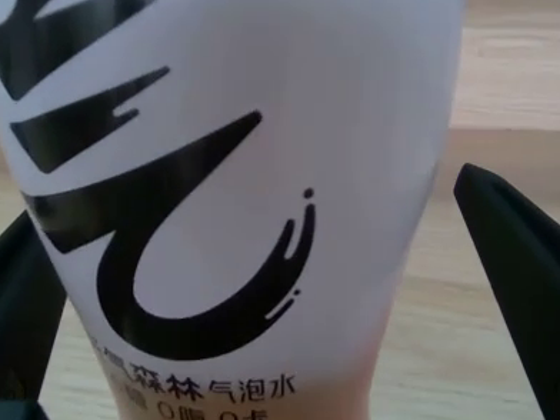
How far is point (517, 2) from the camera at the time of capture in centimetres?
35.0

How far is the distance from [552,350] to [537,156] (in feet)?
1.005

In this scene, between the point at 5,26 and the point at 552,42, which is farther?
the point at 552,42

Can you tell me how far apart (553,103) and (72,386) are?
15.38 inches

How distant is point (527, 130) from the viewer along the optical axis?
395mm

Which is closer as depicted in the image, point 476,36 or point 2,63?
point 2,63

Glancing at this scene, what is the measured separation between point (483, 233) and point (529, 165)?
0.268m

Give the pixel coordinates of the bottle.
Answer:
(216, 187)

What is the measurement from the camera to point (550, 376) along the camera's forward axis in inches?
3.49

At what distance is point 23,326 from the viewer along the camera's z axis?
0.255 feet

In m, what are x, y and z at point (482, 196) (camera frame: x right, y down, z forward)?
(0.046, -0.003, 0.112)

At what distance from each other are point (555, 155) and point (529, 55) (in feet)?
0.262

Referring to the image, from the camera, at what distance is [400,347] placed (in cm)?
20.0

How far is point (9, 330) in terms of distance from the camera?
0.238 ft

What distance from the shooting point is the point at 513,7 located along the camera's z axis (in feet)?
1.155

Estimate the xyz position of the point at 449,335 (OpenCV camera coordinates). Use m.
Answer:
(0.071, 0.053, 0.206)

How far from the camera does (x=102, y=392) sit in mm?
182
